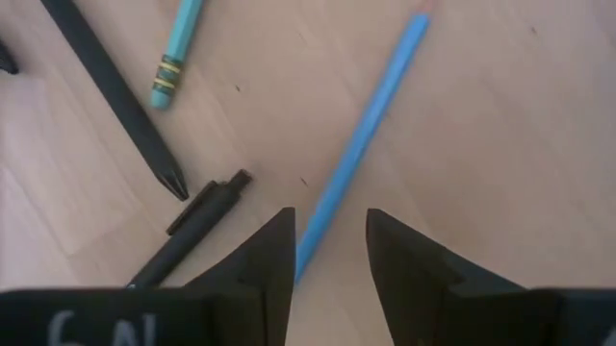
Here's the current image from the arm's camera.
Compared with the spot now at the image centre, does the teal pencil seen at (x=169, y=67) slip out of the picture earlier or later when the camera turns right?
earlier

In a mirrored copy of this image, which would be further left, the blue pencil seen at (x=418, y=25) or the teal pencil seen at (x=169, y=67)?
the blue pencil

